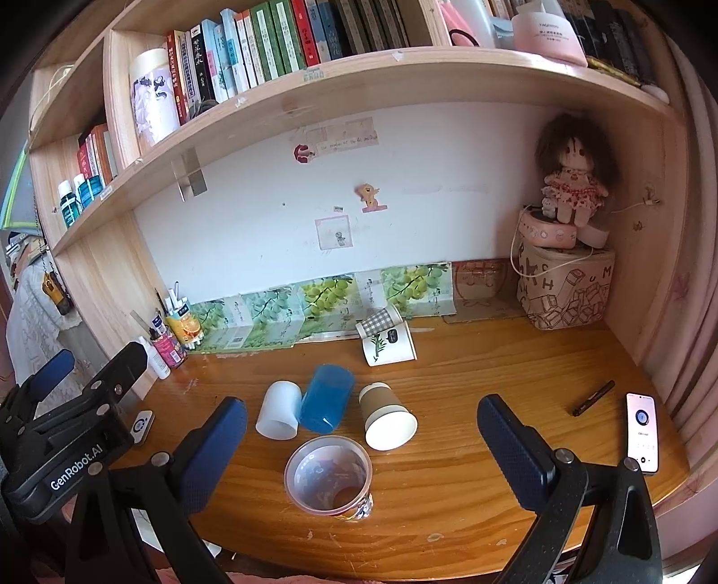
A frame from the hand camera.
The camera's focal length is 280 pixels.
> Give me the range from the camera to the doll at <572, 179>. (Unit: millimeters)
~344 millimeters.
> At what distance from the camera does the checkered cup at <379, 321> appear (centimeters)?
~51.9 centimeters.
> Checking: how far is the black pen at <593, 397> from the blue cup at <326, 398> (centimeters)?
~42.9 centimeters.
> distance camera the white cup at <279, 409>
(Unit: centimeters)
~39.5 centimeters.
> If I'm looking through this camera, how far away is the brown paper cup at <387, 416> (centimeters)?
~33.2 centimeters.
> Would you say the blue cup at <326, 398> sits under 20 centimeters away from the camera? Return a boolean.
False
